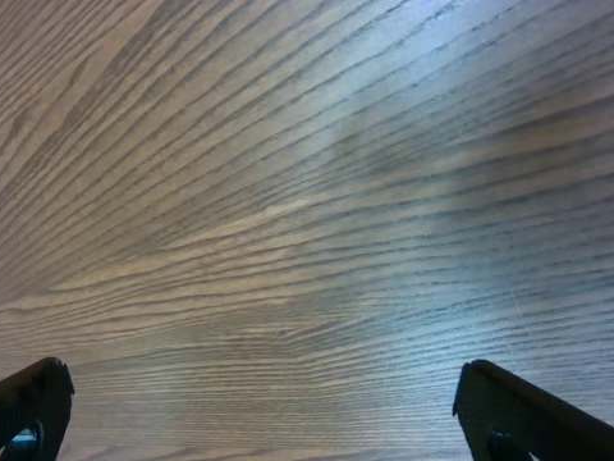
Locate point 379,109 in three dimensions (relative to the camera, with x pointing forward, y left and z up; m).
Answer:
(0.186, -0.031, 0.053)

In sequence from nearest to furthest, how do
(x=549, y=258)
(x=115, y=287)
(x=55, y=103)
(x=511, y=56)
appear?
(x=511, y=56)
(x=549, y=258)
(x=55, y=103)
(x=115, y=287)

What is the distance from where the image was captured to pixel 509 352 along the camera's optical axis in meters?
0.206

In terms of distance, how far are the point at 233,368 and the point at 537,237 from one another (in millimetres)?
195

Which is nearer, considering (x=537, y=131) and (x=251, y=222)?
(x=537, y=131)

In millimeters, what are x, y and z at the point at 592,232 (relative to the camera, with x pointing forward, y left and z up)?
(176, -113, -1)

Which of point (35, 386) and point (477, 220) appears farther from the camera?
point (477, 220)

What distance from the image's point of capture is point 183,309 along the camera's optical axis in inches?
10.74

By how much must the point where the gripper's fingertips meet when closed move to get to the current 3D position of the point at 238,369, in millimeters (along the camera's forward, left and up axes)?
(180, 36, -58)

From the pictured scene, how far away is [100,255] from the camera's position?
11.15 inches

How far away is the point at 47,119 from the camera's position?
0.255m

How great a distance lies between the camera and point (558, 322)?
19.4 centimetres

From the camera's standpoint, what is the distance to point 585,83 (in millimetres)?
159

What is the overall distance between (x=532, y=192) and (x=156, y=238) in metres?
0.205

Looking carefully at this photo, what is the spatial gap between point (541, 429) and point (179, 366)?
26.8 centimetres

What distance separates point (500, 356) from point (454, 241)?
63 mm

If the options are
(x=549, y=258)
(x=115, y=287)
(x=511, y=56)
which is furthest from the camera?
(x=115, y=287)

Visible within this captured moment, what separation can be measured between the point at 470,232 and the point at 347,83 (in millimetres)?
85

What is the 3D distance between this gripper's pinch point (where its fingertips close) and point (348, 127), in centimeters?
13.1

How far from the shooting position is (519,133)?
172 mm

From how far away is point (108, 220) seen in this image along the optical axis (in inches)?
10.54

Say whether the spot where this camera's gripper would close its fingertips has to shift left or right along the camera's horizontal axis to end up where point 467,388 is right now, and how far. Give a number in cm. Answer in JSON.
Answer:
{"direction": "right", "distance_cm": 4.6}

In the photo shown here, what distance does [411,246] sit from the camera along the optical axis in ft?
0.668

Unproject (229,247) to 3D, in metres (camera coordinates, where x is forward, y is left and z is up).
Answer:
(0.241, 0.046, -0.010)

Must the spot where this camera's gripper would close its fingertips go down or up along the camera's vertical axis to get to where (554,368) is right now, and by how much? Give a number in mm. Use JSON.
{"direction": "down", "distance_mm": 29}

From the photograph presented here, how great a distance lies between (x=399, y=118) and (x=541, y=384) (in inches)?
5.58

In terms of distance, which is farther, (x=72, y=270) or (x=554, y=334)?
(x=72, y=270)
